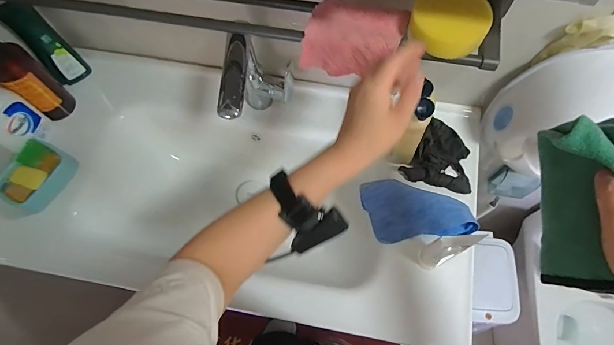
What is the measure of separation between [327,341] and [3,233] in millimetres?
1011

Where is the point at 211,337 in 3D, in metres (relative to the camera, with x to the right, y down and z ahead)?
(-0.085, 0.149, 0.308)

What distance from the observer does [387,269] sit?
59.9 cm

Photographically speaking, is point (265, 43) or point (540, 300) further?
point (540, 300)

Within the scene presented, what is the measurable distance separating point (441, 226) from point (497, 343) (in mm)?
1034

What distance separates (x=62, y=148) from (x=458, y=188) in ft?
2.561

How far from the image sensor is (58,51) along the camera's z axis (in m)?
0.734

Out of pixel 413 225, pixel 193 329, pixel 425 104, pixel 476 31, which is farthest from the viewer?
pixel 413 225

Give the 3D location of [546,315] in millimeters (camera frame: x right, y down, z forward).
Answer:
(744, 443, 1030)

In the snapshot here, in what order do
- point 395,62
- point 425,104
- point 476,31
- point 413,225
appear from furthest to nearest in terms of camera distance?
point 413,225
point 425,104
point 476,31
point 395,62

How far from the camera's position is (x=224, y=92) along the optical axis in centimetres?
54.4

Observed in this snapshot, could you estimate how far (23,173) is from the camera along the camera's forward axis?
672 millimetres

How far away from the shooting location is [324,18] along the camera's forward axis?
0.488 m

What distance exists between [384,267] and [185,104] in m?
0.551

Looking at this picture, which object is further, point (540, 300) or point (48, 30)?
point (540, 300)

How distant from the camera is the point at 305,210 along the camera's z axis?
0.372m

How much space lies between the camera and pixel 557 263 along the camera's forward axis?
322mm

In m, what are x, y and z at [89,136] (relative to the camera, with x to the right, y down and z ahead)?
(-0.445, -0.072, 0.731)

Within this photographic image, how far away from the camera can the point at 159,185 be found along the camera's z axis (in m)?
0.833

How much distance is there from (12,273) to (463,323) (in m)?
0.861

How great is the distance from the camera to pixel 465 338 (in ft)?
1.846

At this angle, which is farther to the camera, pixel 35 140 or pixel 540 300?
pixel 540 300

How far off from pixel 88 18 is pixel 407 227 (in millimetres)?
807
